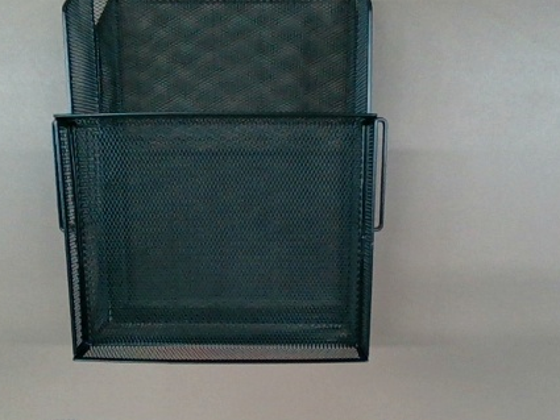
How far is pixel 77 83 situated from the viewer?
1.399 ft

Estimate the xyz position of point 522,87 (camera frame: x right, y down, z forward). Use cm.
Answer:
(25.1, -12.6, 54.5)

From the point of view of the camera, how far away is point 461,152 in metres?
0.550

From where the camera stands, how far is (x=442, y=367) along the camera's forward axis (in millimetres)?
572

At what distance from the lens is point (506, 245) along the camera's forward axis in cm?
56.0

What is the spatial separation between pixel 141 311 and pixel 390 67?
14.56 inches

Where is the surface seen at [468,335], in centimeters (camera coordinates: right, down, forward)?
(21.2, 14.1, 56.9)

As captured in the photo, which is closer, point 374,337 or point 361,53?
point 361,53

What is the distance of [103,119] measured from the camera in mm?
390

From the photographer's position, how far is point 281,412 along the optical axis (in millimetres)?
575

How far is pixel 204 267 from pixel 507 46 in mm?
389

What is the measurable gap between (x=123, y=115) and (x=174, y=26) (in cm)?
18.3

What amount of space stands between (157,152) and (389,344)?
0.330 m

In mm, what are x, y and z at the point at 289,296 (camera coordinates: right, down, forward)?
(10, 95, 550)

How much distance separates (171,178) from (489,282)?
0.364 metres

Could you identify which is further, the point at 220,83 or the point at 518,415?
the point at 518,415

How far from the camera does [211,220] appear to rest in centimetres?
54.1

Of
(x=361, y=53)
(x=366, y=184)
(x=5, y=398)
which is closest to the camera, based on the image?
(x=366, y=184)

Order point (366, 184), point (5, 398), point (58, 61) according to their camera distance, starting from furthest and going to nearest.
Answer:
point (5, 398) > point (58, 61) > point (366, 184)

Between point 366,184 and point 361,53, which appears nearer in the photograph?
point 366,184

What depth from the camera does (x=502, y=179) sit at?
0.553 m

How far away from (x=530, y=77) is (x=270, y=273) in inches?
13.30

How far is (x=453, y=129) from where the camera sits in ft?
1.797
